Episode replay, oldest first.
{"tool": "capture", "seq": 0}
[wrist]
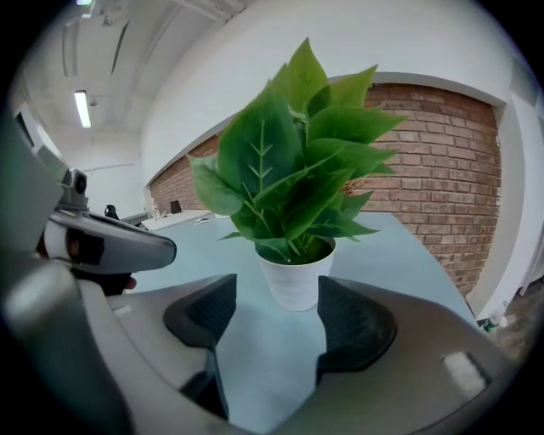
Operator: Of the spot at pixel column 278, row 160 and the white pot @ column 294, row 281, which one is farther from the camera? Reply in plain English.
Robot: The white pot @ column 294, row 281 is further.
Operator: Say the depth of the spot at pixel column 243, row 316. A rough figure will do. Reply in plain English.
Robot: Maybe 15 centimeters.
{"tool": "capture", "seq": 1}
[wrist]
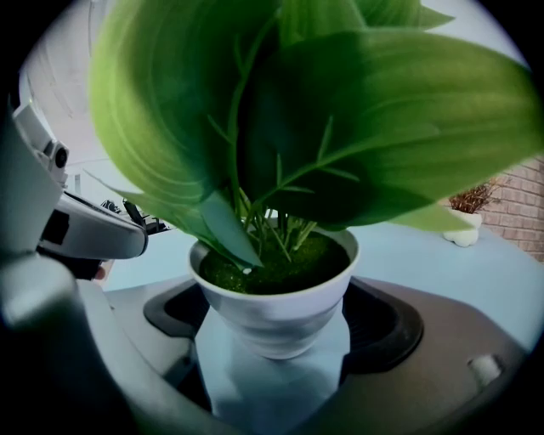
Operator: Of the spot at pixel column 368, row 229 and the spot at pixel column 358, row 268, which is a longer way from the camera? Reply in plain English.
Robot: The spot at pixel column 368, row 229 is more distant.
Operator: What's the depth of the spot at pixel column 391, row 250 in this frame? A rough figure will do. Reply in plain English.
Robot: 20 centimeters, roughly.
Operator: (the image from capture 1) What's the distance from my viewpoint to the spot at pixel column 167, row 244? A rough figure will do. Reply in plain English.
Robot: It's about 31 centimeters away.
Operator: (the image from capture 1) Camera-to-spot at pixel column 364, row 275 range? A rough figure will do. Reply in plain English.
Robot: Estimated at 15 centimeters.
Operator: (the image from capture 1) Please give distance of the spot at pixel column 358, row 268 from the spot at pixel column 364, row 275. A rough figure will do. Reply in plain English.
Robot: 2 centimeters or so.
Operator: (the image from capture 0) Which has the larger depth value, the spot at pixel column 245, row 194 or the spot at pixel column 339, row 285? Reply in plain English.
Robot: The spot at pixel column 245, row 194 is further away.
